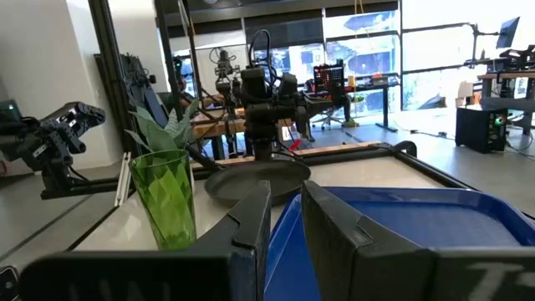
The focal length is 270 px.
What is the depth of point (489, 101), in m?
3.576
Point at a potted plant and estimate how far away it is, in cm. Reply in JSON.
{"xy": [160, 170], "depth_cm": 41.4}
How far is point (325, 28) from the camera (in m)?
5.054
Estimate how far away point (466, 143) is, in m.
3.693
